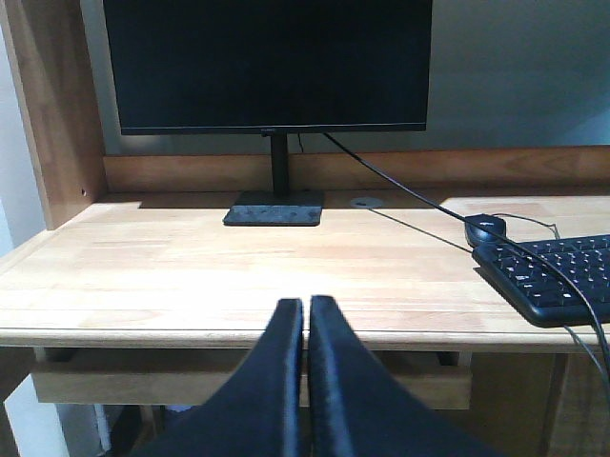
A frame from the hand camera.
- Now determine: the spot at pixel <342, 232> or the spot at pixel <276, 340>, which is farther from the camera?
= spot at pixel <342, 232>
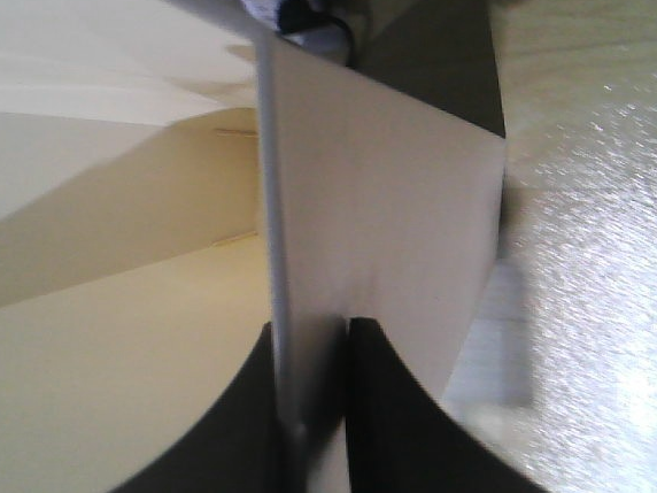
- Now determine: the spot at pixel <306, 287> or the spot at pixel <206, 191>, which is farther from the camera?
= spot at pixel <206, 191>
